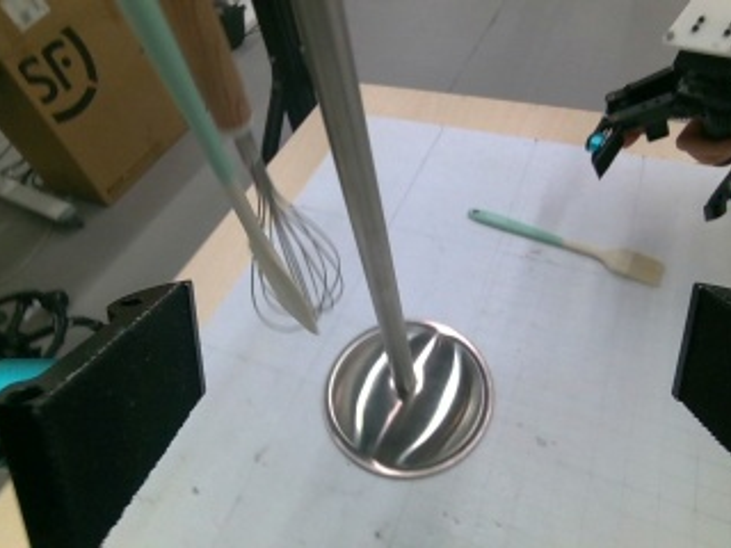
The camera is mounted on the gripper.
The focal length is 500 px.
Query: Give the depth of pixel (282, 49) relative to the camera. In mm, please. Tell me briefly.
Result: Pixel (282, 49) is at a depth of 1384 mm.
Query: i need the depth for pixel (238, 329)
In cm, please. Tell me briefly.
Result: Pixel (238, 329) is at a depth of 50.3 cm.
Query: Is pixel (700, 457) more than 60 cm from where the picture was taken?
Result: nope
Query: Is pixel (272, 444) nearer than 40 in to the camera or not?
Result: yep
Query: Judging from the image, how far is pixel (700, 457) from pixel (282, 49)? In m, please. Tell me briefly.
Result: distance from pixel (700, 457) to pixel (282, 49) is roughly 1.365 m
